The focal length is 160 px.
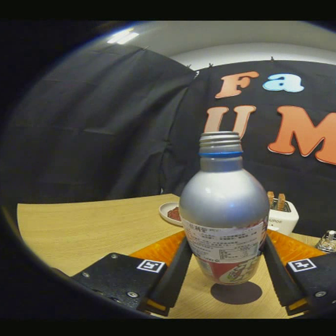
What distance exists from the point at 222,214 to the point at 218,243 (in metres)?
0.026

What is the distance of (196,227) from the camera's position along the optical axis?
95mm

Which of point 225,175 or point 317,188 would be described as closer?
point 225,175

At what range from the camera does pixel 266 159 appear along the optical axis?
0.619 m

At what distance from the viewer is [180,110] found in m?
0.963

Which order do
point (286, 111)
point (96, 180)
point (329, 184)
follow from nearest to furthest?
point (329, 184) → point (286, 111) → point (96, 180)

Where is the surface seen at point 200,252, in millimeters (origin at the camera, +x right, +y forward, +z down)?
(19, 103, 73)

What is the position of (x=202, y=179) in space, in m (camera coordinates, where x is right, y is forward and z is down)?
(0.023, 0.102, 0.009)

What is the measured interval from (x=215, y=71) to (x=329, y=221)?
1.209m

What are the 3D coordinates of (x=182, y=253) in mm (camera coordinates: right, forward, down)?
(6, 104, 72)

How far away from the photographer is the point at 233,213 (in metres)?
0.083

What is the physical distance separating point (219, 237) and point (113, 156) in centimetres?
81.3

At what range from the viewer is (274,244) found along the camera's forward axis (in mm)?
87

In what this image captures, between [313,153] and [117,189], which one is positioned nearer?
[313,153]

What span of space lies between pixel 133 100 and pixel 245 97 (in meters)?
0.610

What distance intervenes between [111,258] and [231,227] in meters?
0.084

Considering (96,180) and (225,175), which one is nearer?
(225,175)

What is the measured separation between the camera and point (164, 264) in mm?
82

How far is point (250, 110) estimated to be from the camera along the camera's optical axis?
0.692 m

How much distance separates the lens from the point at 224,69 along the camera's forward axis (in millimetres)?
826

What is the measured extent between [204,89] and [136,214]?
915 millimetres

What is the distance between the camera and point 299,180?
500 millimetres

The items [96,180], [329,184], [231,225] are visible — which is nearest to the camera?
[231,225]
